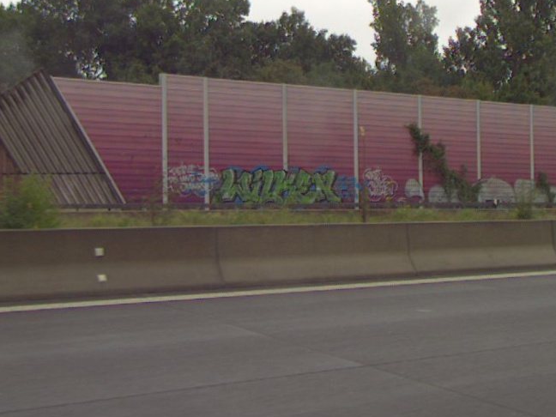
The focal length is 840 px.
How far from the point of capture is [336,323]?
8.61 metres

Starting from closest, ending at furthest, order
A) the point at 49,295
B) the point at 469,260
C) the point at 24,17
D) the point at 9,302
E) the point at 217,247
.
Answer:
the point at 9,302 < the point at 49,295 < the point at 217,247 < the point at 469,260 < the point at 24,17

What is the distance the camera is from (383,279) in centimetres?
1213

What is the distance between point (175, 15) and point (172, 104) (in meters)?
37.4

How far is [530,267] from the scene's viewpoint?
14164 millimetres

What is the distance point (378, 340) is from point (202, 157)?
94.1 ft

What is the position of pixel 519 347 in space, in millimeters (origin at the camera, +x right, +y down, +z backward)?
(2109, 1165, -7703)

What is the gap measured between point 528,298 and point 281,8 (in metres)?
65.9

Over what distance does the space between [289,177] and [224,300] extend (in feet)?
94.1

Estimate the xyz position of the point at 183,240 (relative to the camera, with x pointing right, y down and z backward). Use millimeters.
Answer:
(-1289, 417, -11331)

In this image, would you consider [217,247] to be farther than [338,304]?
Yes

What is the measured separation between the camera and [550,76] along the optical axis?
180 feet

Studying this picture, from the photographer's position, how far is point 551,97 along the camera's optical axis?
54.2 meters

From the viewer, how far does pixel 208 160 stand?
118ft

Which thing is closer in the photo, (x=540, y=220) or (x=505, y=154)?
(x=540, y=220)

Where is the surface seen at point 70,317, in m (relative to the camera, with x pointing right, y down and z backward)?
(-2.12, 1.06, -8.53)

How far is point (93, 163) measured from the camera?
33.1 m

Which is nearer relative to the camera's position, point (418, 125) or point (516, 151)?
point (418, 125)

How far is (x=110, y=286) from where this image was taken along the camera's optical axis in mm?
10541

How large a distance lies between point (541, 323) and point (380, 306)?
1728 millimetres

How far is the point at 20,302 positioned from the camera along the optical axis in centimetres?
924

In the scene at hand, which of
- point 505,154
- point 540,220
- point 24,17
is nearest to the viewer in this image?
point 540,220

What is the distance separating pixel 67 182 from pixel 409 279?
892 inches
